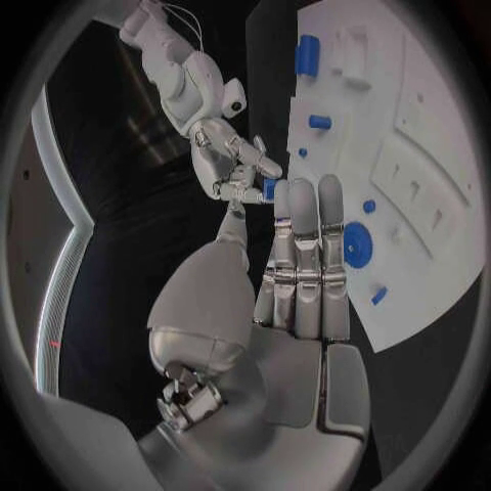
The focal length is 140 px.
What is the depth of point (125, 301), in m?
0.673
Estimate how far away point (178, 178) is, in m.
1.445
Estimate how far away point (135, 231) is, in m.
1.044
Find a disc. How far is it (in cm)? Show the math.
Location: (359, 247)
Endpoints: (358, 222), (358, 268)
Size in pixels = 268 - 222 = 46 px
Actual size ≈ 5.7 cm
Distance from the camera = focal length * actual size / size in pixels = 140 * 5.7 / 46 = 17.3 cm
